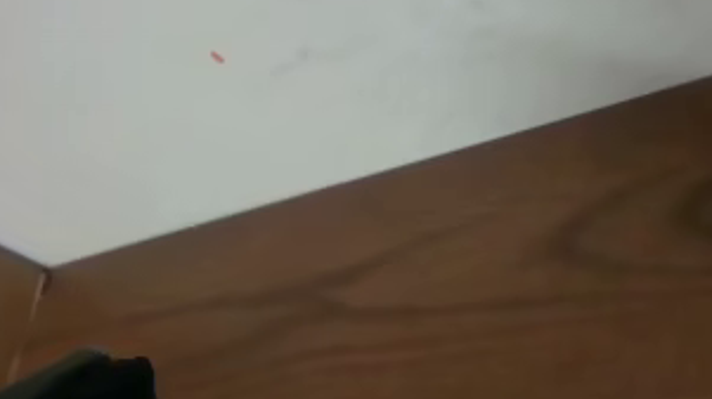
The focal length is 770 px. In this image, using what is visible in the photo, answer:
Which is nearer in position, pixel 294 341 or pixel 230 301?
pixel 294 341

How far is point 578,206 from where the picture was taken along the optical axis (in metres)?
0.510

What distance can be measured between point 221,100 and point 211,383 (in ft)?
0.713

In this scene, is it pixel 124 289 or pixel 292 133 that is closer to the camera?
pixel 292 133

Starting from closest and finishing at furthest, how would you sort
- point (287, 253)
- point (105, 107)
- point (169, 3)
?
point (169, 3) < point (105, 107) < point (287, 253)

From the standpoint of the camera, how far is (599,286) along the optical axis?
0.475 metres

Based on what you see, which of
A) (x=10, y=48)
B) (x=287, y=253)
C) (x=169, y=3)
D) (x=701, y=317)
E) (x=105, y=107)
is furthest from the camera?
(x=287, y=253)

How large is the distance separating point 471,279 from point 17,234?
0.439m

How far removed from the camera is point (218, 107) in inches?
22.50

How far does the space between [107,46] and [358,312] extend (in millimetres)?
248

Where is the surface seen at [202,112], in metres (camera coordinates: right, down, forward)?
(-0.108, -0.064, 0.579)

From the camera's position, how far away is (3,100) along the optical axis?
1.922ft

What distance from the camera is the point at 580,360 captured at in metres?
0.462

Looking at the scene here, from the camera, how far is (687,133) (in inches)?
19.15

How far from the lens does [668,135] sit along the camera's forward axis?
1.620ft

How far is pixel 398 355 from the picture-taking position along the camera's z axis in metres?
0.540

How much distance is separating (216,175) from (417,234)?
0.180 meters

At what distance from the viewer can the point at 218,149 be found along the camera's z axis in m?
0.620

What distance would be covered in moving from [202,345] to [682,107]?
41.2 centimetres

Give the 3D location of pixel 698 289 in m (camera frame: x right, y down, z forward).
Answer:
(0.204, 0.055, 0.437)

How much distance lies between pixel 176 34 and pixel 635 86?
309 millimetres

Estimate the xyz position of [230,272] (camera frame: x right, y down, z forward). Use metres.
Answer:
(-0.099, 0.059, 0.672)

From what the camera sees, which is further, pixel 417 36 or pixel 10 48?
pixel 10 48
